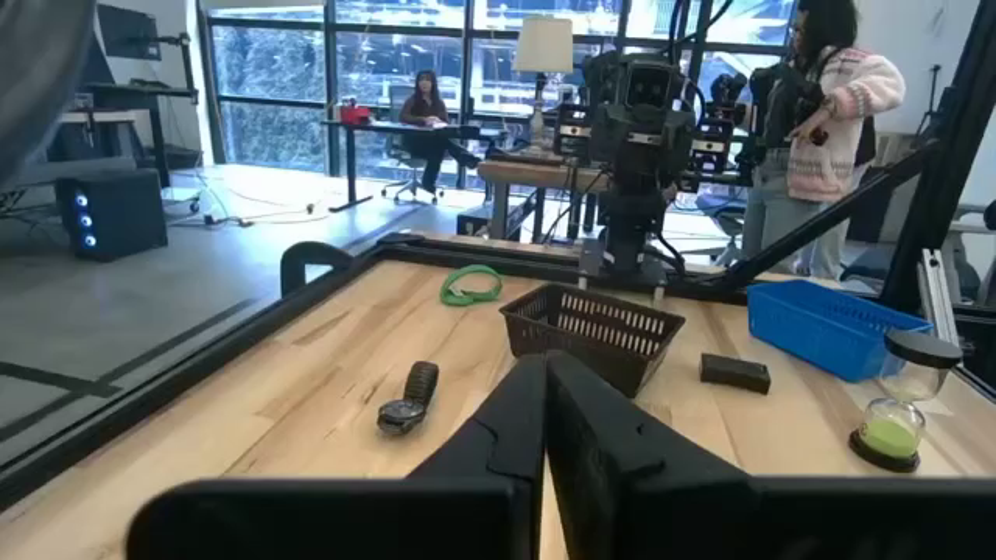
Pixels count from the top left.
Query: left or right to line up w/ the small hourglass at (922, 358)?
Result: Right
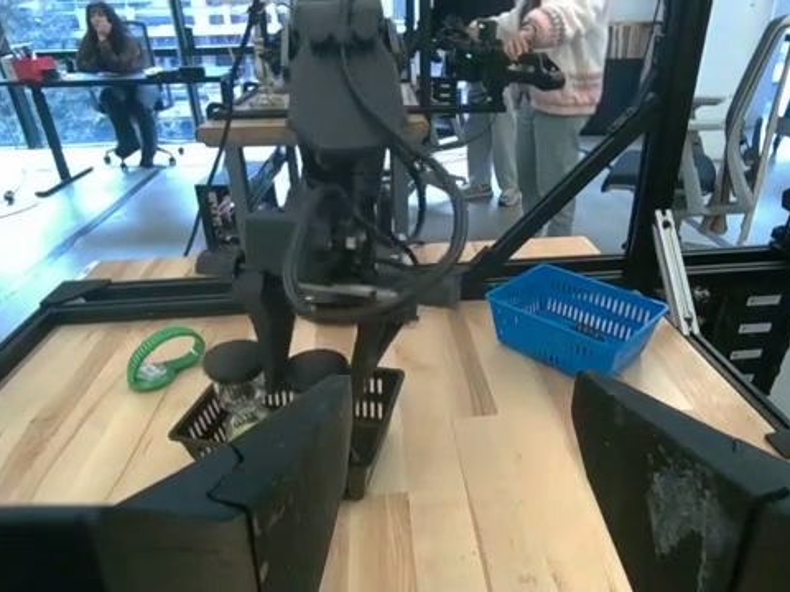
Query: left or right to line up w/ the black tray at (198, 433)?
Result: Left
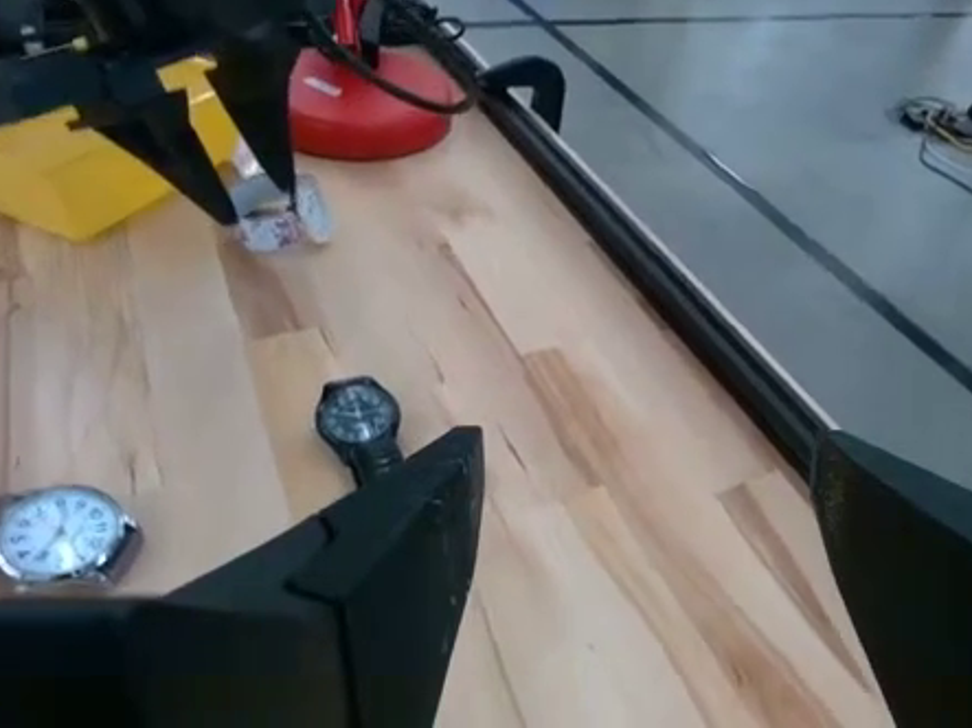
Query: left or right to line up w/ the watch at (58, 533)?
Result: Left
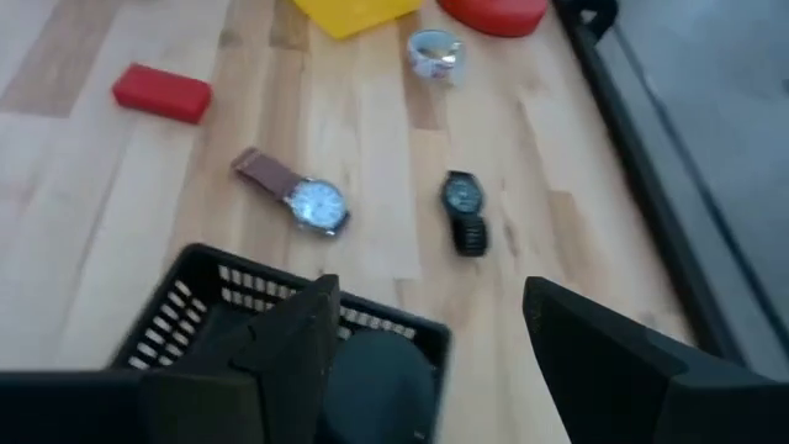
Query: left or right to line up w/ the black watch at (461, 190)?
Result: Right
